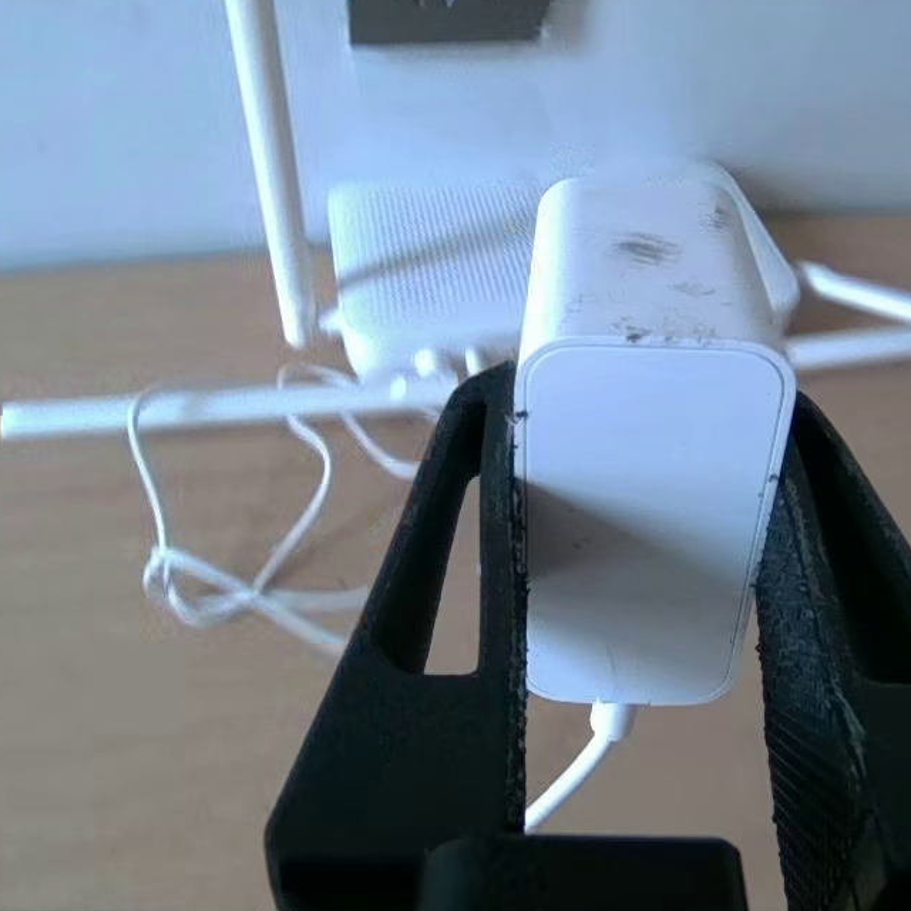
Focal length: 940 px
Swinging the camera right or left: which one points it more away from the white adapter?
left
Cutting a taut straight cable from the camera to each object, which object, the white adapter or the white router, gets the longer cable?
the white router
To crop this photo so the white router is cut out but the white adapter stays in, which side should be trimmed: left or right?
left
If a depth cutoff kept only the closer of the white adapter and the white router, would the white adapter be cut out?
no
